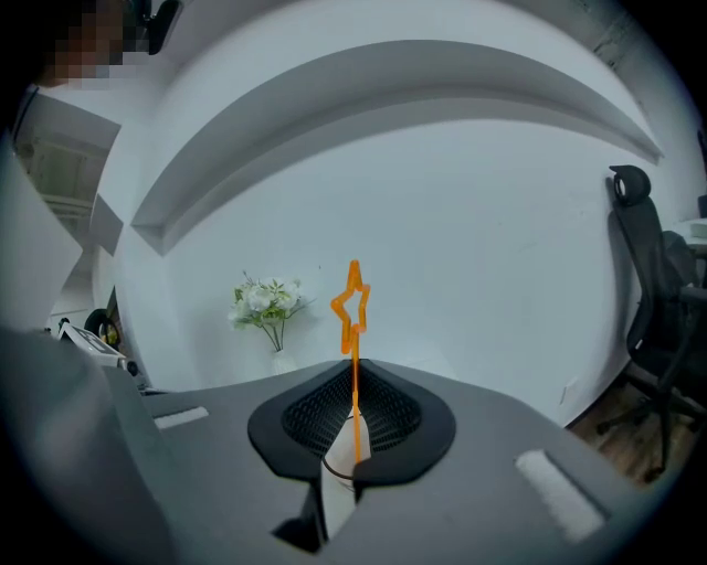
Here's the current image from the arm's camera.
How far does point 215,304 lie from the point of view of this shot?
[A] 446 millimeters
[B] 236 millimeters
[A] 446 millimeters
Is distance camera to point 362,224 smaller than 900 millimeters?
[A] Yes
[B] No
[A] Yes
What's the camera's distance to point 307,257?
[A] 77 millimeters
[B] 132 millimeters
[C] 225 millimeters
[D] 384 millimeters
[D] 384 millimeters
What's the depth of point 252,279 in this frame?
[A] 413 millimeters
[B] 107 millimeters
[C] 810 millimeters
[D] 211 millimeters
[A] 413 millimeters
